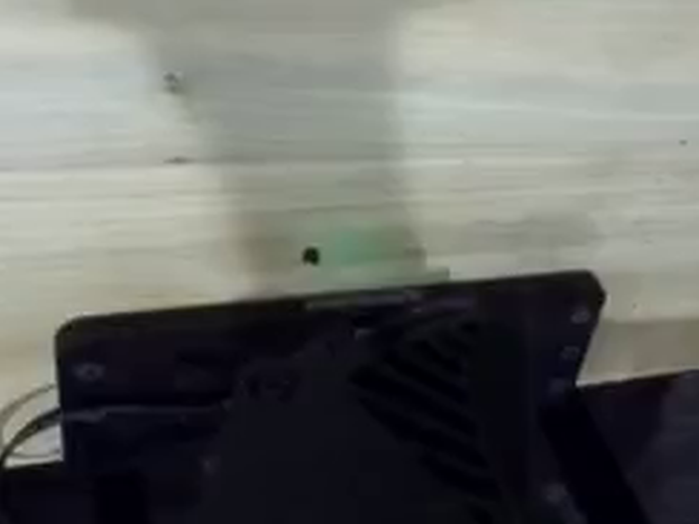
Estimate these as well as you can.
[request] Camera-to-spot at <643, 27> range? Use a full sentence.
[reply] In this image, the depth of the spot at <643, 27> is roughly 0.335 m.
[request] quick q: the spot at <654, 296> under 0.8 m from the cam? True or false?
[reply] True.
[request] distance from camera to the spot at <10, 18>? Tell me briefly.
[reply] The depth of the spot at <10, 18> is 0.290 m.
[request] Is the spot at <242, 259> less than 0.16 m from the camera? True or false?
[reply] False.
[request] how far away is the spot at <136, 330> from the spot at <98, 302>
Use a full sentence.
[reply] The actual distance between the spot at <98, 302> and the spot at <136, 330> is close to 0.015 m.
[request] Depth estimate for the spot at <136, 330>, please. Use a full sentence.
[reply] The camera's distance to the spot at <136, 330> comes out to 0.364 m.
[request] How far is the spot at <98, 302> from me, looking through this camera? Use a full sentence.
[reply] Seen from the camera, the spot at <98, 302> lies at a depth of 0.361 m.
